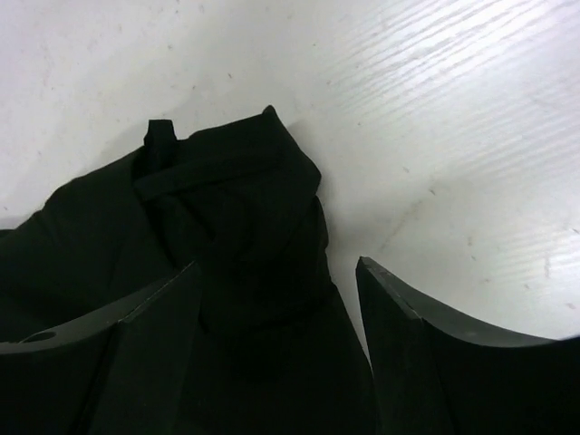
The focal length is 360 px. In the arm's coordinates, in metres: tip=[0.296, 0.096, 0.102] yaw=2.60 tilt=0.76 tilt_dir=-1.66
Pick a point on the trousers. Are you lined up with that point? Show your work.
Trousers: at (227, 199)
Where the gripper would land, going straight down: (331, 228)
Offset right in the image ≈ -0.054 m
Offset up in the image ≈ 0.020 m
Image right, in the arm's axes = (cos(yaw), sin(yaw)) = (cos(2.60), sin(2.60)) = (-0.857, 0.516)
Image up, in the arm's axes = (-sin(yaw), cos(yaw)) = (-0.516, -0.857)
Move = offset right × image right + offset up × image up = -0.054 × (-0.857, 0.516) + 0.020 × (-0.516, -0.857) = (0.036, -0.045) m
Goal = tip + move = (0.296, 0.096) + (0.036, -0.045) = (0.332, 0.051) m
Distance to move = √(0.036² + (-0.045)²) = 0.058 m
Lined up (within 0.02 m)? 0.058 ≥ 0.02, so no
